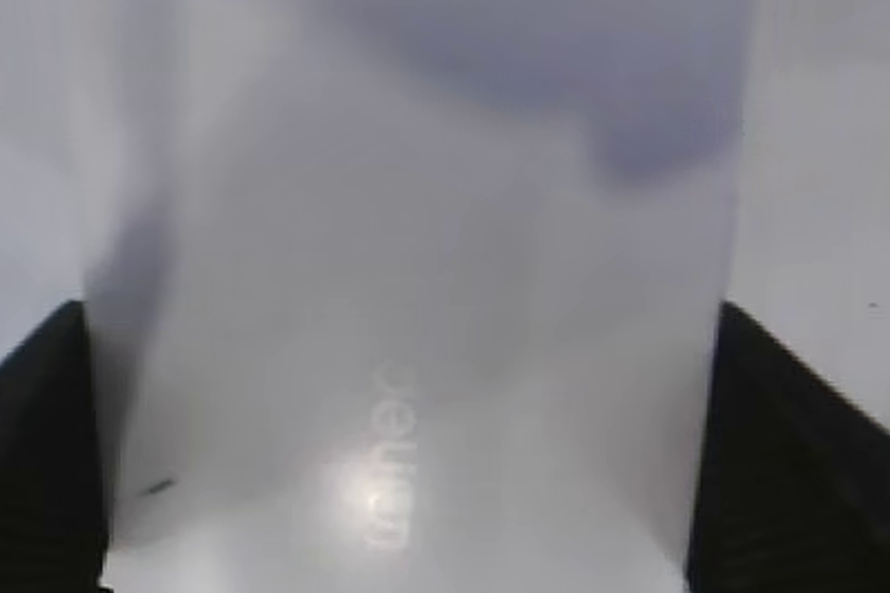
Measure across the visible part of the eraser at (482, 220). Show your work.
Physical size ~ 5.6 cm
Edge pixels: (122, 218), (733, 222)
Size in the image = sqrt((733 - 122)**2 + (222 - 218)**2) = 611 px
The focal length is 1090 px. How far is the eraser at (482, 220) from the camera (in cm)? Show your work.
Depth = focal length * physical size / size in the image = 1090 * 5.6 / 611 = 10.0 cm
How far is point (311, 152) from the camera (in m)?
0.099
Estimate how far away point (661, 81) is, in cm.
9.7
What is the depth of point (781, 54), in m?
0.196
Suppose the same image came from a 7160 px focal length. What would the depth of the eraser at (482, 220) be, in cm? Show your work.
Depth = focal length * physical size / size in the image = 7160 * 5.6 / 611 = 65.6 cm
